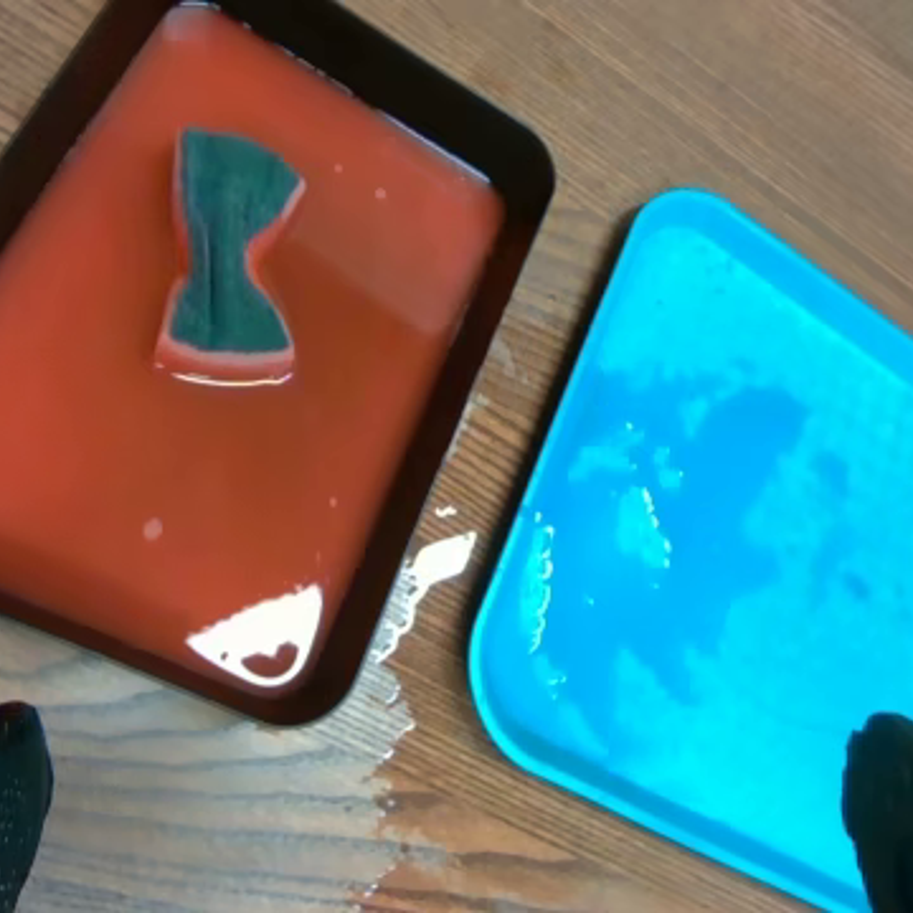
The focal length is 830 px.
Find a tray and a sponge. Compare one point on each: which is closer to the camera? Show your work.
Tray: at (815, 549), depth: about 42.4 cm
Sponge: at (224, 333), depth: about 30.1 cm
Comparison: 30.1 < 42.4
Answer: sponge
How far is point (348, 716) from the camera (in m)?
0.322
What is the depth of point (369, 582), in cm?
32.7
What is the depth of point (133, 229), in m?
0.321
